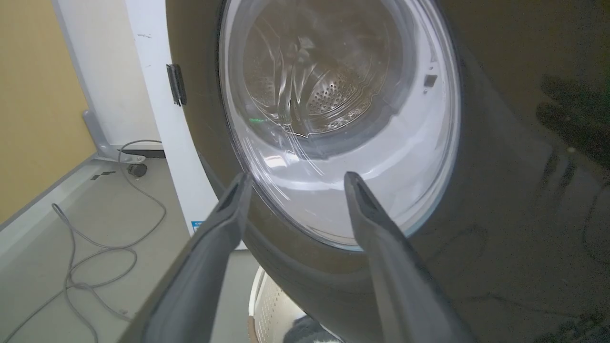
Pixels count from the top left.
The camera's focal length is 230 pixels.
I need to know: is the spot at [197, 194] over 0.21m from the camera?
Yep.
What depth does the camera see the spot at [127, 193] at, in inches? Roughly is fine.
34in.
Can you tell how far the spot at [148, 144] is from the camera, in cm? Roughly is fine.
102cm.
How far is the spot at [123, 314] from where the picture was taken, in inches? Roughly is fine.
20in.
